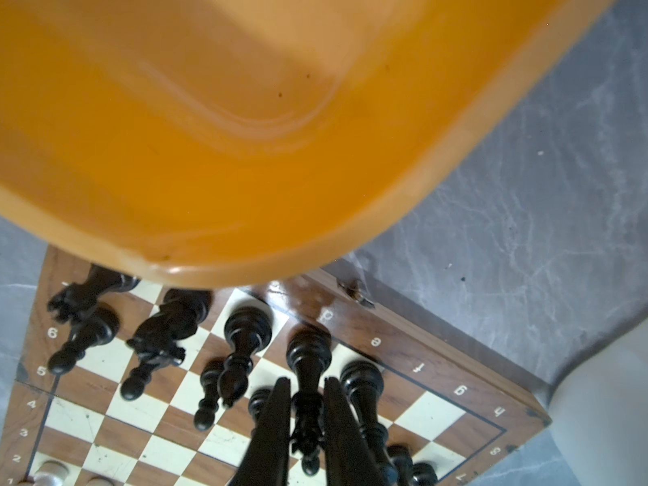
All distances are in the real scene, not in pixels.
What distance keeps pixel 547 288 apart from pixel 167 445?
20.7 cm

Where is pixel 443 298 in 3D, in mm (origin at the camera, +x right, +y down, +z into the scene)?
(56, 24, 134)

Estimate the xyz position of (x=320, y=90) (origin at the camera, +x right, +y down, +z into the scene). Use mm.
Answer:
(-2, -49, 93)

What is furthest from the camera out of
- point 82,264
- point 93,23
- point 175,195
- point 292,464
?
point 292,464

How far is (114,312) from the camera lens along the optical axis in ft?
0.367

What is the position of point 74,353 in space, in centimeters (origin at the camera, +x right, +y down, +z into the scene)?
(-9.4, 3.9, 9.7)

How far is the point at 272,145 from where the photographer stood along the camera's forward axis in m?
0.096

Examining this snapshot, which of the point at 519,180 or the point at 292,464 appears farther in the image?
the point at 292,464

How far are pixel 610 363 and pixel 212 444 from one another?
0.202m

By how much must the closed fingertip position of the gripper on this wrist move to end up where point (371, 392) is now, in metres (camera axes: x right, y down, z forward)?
(0.027, 0.011, 0.025)

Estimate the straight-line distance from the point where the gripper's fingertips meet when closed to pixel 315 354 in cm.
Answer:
1.9

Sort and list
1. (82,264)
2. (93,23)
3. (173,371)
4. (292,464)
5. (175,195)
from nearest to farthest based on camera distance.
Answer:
(175,195), (93,23), (82,264), (173,371), (292,464)

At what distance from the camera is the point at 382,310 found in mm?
128

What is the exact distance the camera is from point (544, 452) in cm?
18.4

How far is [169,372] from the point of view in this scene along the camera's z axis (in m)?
0.126

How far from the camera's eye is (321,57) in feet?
0.292

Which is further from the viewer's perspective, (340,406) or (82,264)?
(82,264)

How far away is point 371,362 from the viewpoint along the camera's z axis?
127 millimetres

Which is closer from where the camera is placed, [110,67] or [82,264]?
[110,67]

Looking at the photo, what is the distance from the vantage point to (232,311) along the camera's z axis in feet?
0.373

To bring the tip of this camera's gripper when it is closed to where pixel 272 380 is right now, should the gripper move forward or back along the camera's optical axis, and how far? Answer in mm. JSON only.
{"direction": "forward", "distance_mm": 35}

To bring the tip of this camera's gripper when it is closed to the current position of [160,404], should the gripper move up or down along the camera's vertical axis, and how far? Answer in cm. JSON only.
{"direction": "down", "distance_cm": 2.8}

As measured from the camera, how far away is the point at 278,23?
0.085 metres

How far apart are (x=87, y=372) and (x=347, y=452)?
5.25 inches

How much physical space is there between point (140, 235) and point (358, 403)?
4.17 inches

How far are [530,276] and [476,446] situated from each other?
91mm

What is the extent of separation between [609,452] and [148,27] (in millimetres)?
232
